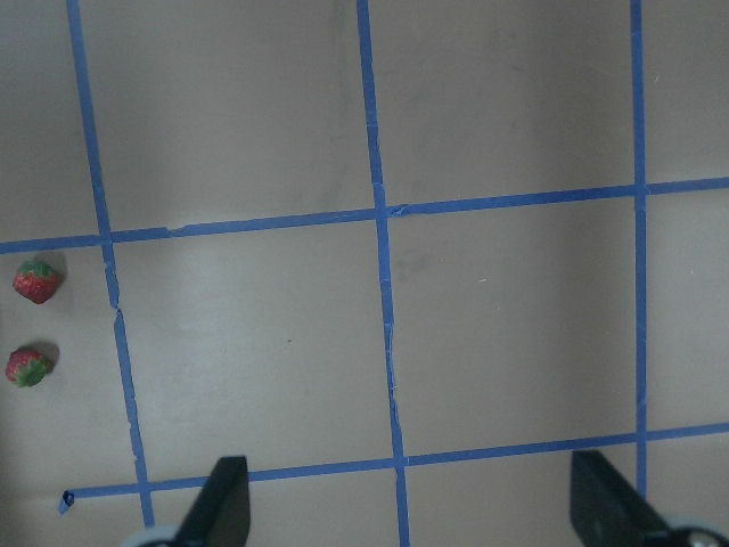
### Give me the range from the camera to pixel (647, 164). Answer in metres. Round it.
0.47m.

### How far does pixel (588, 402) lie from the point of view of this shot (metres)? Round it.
0.51m.

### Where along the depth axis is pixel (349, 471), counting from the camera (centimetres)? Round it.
51cm.

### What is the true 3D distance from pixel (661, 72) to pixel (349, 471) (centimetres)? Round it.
46cm.

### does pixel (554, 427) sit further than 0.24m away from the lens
Yes.

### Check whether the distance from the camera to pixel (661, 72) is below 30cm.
No.

